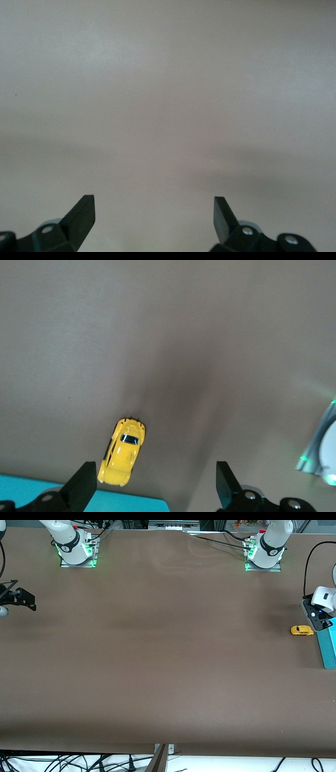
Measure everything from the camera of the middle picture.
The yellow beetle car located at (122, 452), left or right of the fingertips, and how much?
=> 57 mm to the left, roughly.
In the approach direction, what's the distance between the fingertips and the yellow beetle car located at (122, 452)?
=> Approx. 120 mm.
